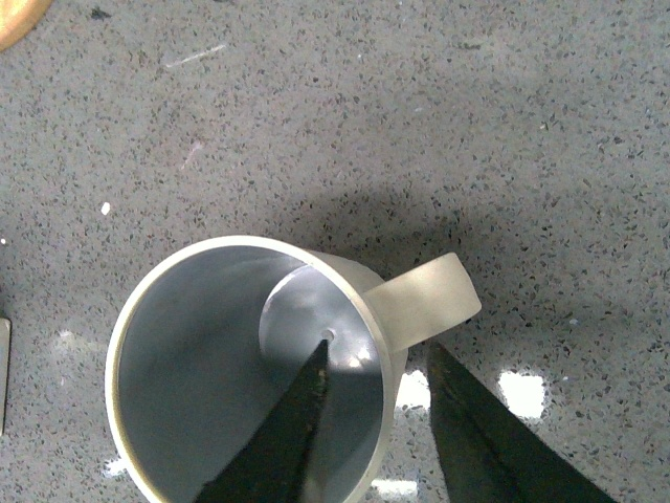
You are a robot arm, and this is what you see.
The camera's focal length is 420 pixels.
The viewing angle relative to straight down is 15 degrees.
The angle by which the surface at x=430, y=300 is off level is 3 degrees.
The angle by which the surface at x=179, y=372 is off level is 89 degrees.
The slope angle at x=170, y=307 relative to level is 84 degrees.
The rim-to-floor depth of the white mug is 3.3in.
